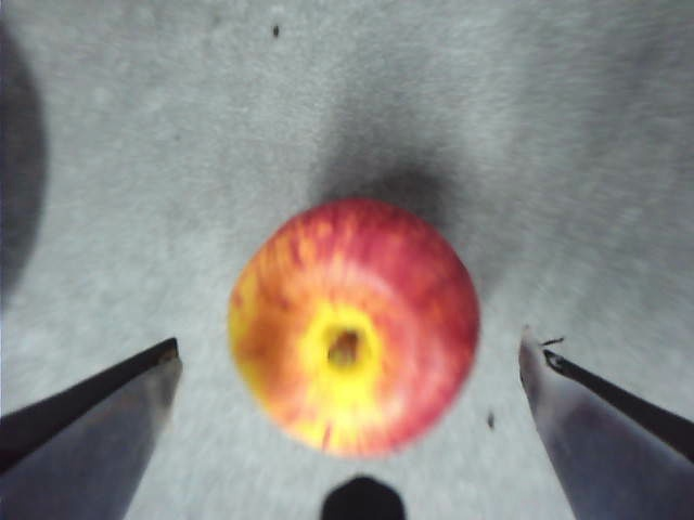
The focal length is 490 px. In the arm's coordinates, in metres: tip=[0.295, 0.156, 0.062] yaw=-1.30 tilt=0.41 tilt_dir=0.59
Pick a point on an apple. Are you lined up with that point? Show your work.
Apple: at (352, 326)
Spot straight below the gripper: (355, 352)
Gap right in the image ≈ 0.000 m
Gap up in the image ≈ 0.008 m
Image right, in the arm's axes = (cos(yaw), sin(yaw)) = (cos(-1.30), sin(-1.30)) = (0.267, -0.964)
Image up, in the arm's axes = (-sin(yaw), cos(yaw)) = (0.964, 0.267)
Move = gap right × image right + gap up × image up = 0.000 × (0.267, -0.964) + 0.008 × (0.964, 0.267) = (0.008, 0.002) m
Target = tip + move = (0.295, 0.156) + (0.008, 0.002) = (0.303, 0.158) m
Distance to move = √(0.008² + 0.002²) = 0.008 m
Lined up (within 0.02 m)? 0.008 < 0.02, so yes
